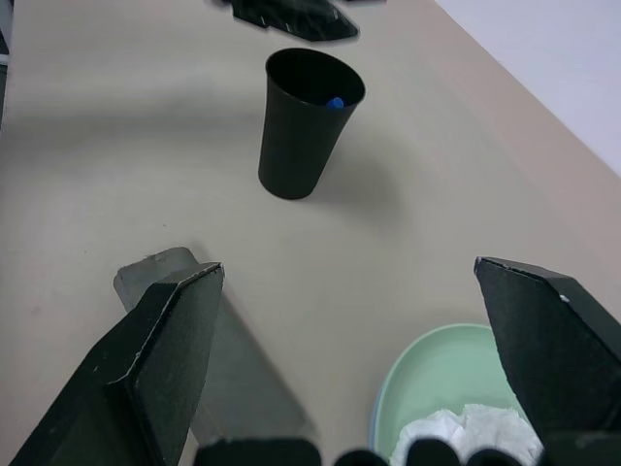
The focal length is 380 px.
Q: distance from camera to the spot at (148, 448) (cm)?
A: 6.4 cm, roughly.
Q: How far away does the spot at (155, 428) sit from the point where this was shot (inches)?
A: Roughly 2.5 in from the viewpoint.
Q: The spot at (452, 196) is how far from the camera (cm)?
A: 43.1 cm, roughly.
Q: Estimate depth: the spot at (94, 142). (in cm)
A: It's 34.2 cm away.
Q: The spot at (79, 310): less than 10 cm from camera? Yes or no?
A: no
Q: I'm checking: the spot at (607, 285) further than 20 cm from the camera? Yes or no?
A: yes
